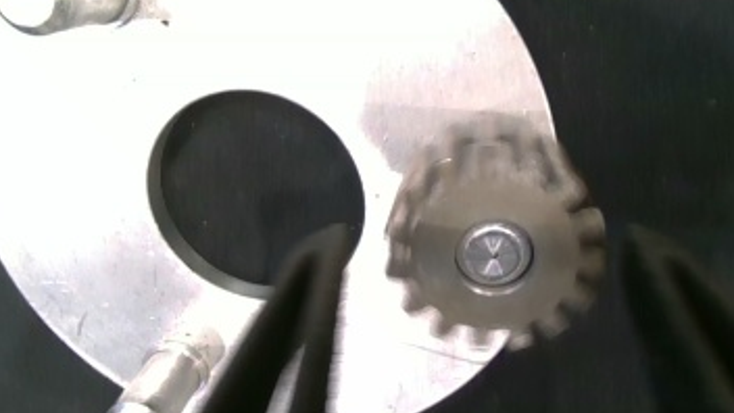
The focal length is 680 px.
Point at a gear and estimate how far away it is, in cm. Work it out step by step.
Pixel: (493, 228)
Edges: (392, 208), (603, 250)
Size in pixels = √((603 − 392)² + (250 − 208)²) = 215 px
Actual size ≈ 3.7 cm
Depth = focal length × actual size ÷ size in pixels = 680 × 3.7 ÷ 215 = 11.7 cm
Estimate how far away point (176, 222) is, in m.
0.166
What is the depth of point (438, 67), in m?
0.139
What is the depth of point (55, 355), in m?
0.189
